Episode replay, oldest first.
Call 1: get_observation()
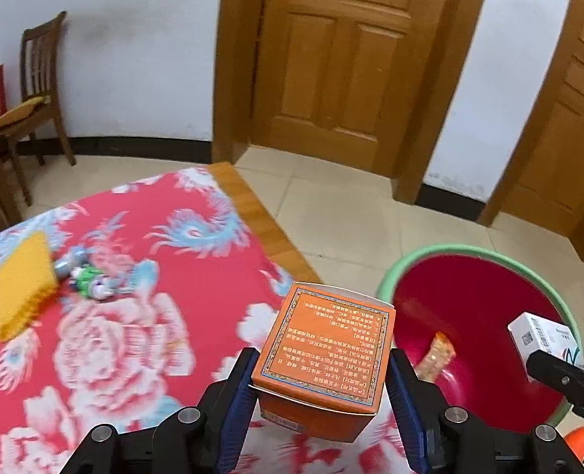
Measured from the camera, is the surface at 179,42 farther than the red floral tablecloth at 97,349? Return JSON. {"result": true}
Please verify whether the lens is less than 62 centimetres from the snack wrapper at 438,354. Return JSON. {"result": true}
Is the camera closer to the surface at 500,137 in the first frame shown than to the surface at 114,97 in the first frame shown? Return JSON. {"result": true}
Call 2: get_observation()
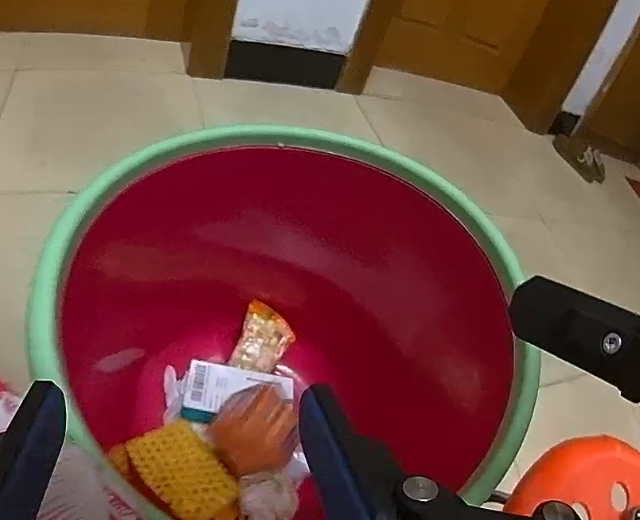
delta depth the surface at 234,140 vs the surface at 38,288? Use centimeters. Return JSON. {"result_cm": 9.8}
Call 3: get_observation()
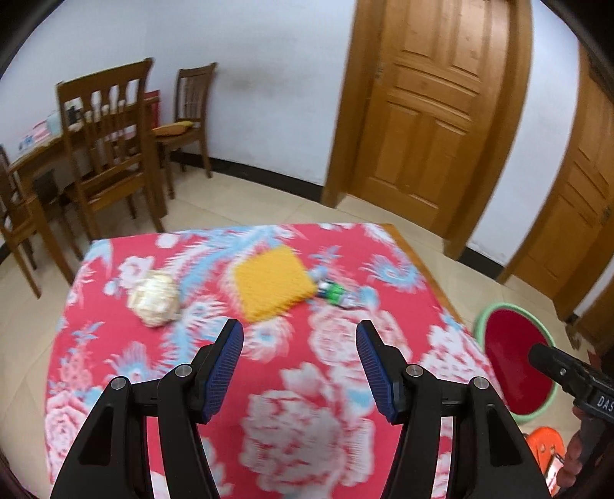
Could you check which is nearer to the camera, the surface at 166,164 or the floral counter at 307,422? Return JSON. {"result": "floral counter at 307,422"}
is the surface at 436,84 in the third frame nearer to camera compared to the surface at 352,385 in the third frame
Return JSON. {"result": false}
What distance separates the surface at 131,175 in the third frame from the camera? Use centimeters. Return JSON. {"result_cm": 81.2}
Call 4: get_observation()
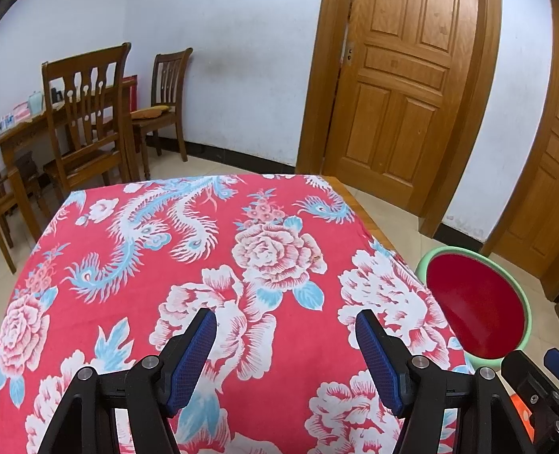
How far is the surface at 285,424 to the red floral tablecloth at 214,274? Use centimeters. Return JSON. {"result_cm": 17.1}
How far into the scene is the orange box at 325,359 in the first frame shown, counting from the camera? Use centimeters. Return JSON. {"result_cm": 9.8}
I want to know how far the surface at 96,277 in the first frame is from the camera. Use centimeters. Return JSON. {"result_cm": 21.2}
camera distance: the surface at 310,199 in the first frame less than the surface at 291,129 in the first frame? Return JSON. {"result": true}
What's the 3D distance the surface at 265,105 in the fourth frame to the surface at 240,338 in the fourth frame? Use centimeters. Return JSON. {"result_cm": 152.4}
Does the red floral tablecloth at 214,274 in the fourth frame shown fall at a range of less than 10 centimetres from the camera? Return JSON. {"result": false}
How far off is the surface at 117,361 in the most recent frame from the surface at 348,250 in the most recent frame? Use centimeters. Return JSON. {"result_cm": 29.8}
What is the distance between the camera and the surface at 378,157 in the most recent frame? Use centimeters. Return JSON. {"result_cm": 150.5}
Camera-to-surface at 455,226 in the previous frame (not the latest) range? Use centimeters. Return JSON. {"result_cm": 127.9}
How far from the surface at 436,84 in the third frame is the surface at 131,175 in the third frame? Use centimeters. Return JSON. {"result_cm": 170.2}
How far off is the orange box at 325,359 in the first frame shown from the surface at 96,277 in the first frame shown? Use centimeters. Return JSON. {"result_cm": 20.4}
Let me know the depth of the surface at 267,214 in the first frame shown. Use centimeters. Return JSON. {"result_cm": 31.7}
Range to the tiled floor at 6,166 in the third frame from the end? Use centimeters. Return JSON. {"result_cm": 86.4}
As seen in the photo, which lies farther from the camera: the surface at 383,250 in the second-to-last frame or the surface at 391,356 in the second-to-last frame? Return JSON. {"result": "surface at 383,250 in the second-to-last frame"}
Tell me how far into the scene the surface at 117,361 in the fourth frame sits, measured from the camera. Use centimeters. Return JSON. {"result_cm": 16.1}
